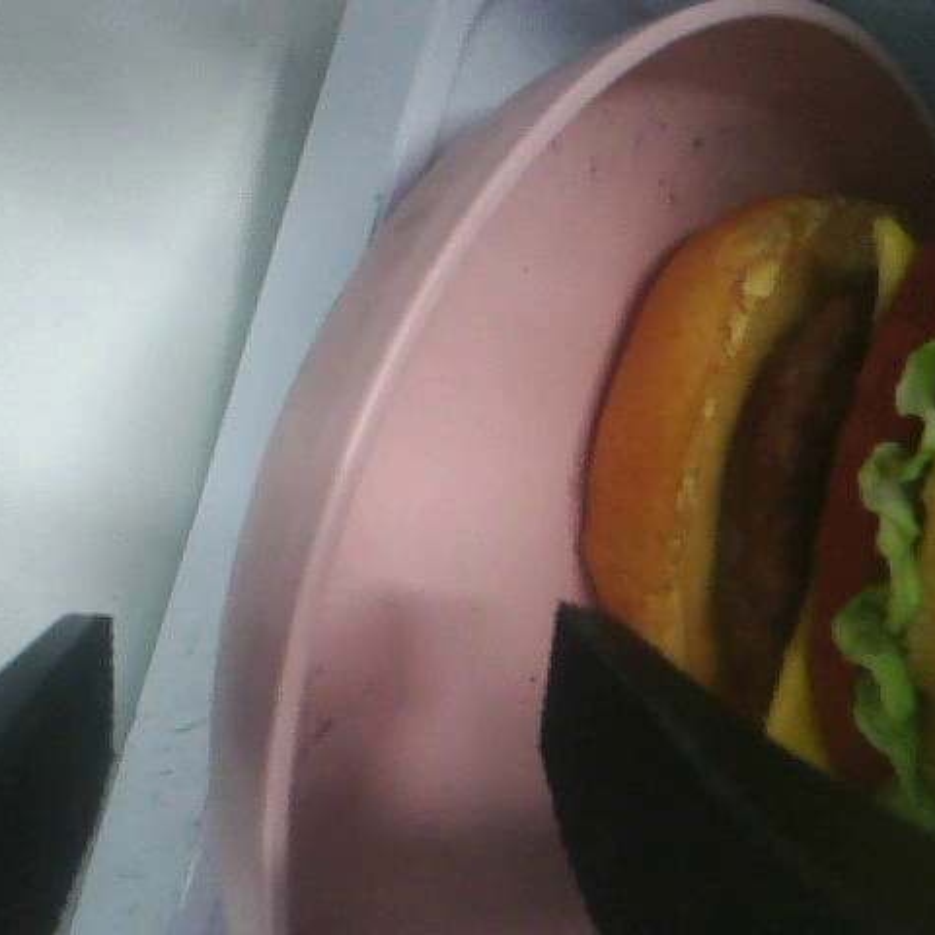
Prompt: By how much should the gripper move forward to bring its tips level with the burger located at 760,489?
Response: About 0.071 meters

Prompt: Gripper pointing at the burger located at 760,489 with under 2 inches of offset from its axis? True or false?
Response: False

